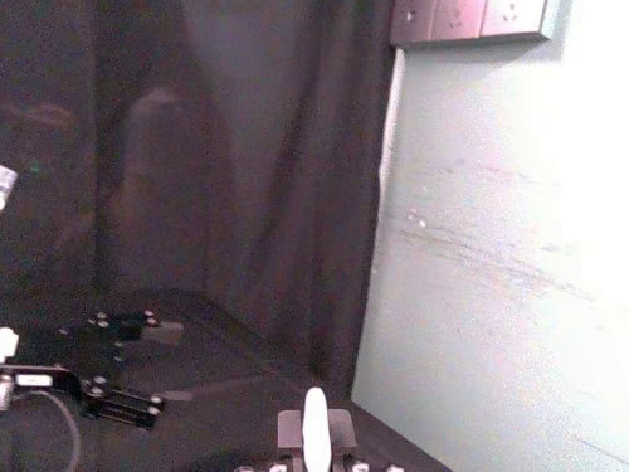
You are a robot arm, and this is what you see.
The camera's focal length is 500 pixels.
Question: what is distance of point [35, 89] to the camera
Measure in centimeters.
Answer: Approx. 66.3cm.

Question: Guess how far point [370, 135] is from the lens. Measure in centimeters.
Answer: Approx. 87.1cm.

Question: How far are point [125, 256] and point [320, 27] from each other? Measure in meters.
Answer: Approx. 0.497m.

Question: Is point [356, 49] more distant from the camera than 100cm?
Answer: No.

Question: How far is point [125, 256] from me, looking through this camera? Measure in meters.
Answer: Approx. 0.801m.

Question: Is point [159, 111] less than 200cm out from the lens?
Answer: Yes.

